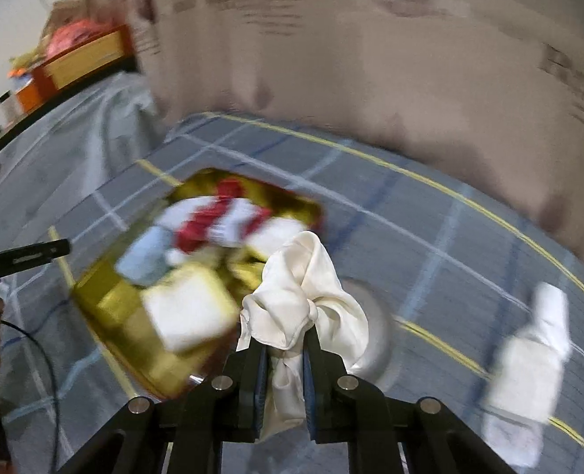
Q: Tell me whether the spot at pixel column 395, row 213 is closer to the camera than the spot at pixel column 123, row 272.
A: Nope.
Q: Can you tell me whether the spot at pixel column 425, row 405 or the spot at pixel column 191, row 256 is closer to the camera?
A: spot at pixel column 425, row 405
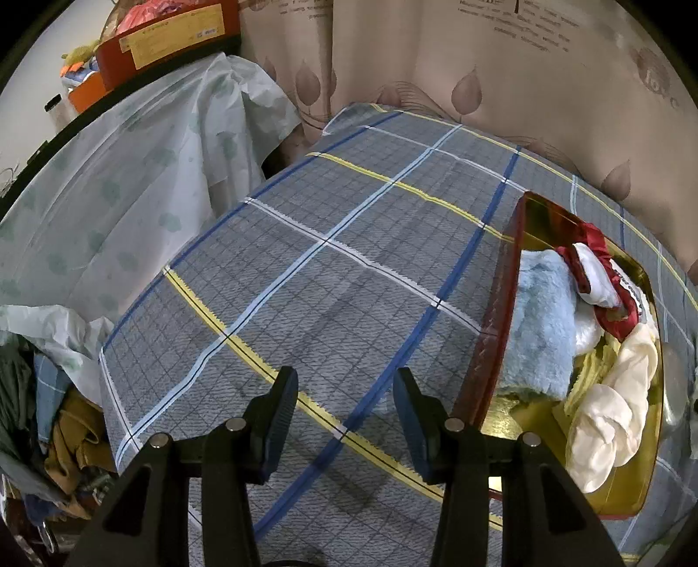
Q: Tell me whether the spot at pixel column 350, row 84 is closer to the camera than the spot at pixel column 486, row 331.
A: Nope.
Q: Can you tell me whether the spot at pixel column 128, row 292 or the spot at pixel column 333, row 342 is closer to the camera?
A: spot at pixel column 333, row 342
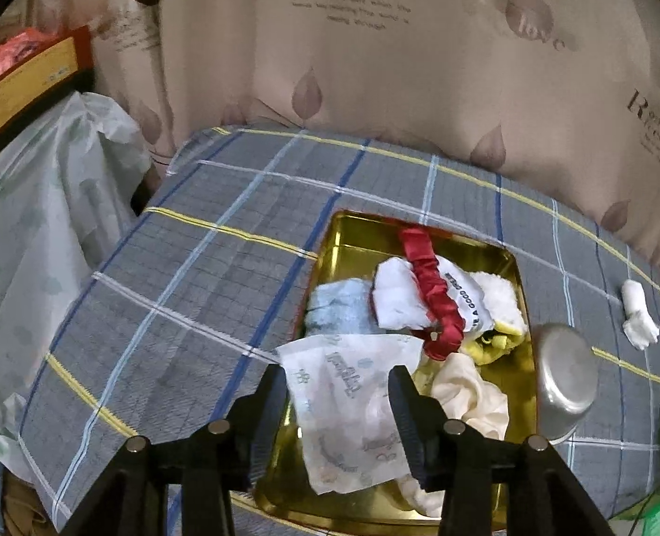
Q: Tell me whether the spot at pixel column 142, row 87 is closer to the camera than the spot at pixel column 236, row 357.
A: Nope.
